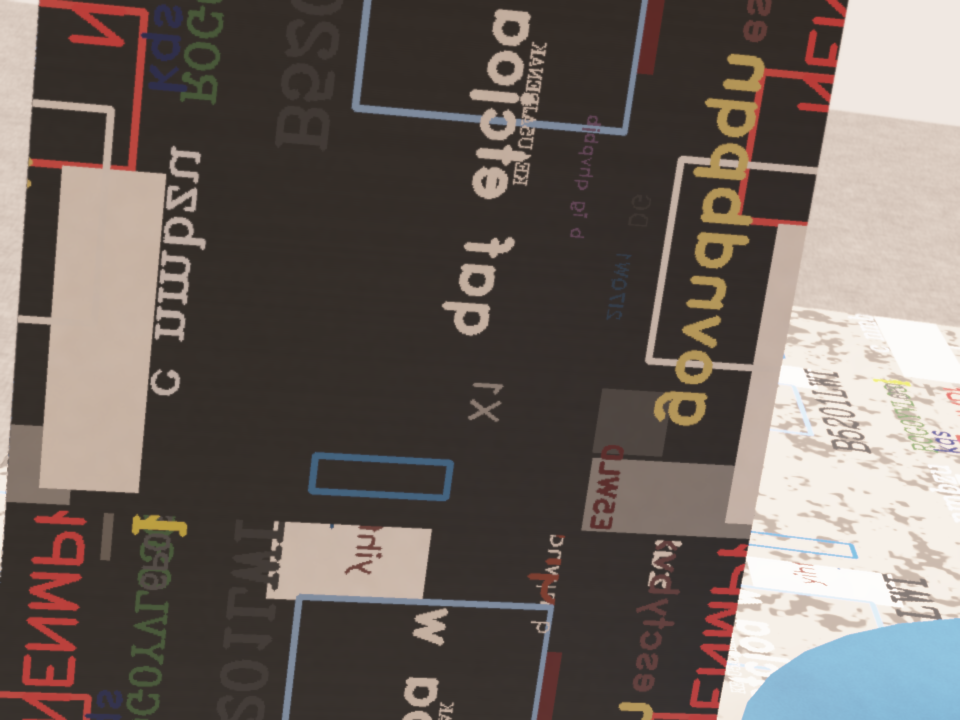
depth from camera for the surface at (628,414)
Approximately 543 mm.

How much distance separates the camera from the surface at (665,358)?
Approximately 540 mm.

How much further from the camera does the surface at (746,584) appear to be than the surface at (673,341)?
Approximately 247 mm.

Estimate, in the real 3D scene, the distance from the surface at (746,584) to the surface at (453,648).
Approximately 250 mm.

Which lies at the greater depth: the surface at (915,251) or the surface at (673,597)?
The surface at (915,251).

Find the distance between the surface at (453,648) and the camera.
Approximately 557 mm.

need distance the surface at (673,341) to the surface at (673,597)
Approximately 69 mm.

